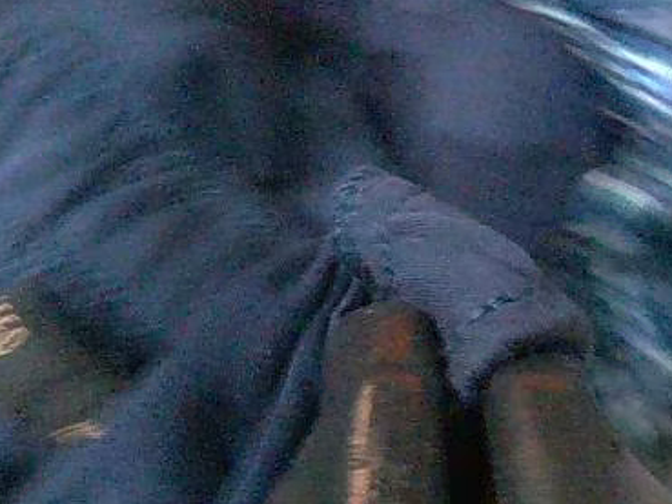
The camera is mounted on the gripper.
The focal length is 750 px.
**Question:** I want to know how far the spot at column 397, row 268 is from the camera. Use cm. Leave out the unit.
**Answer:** 9

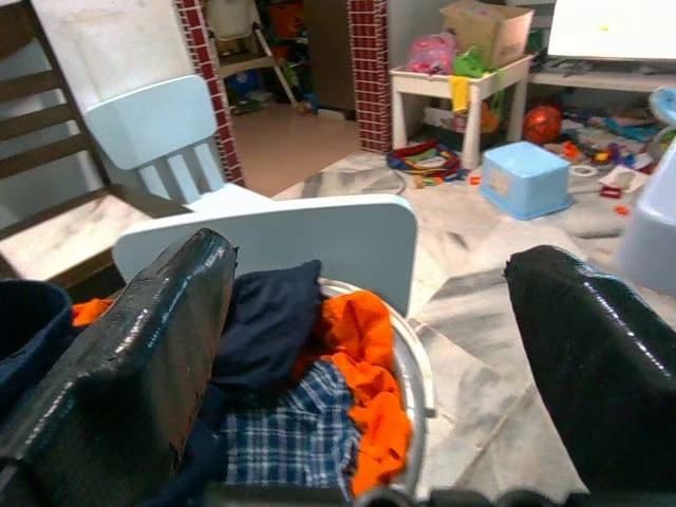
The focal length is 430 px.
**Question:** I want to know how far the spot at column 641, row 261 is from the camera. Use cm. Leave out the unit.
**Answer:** 26

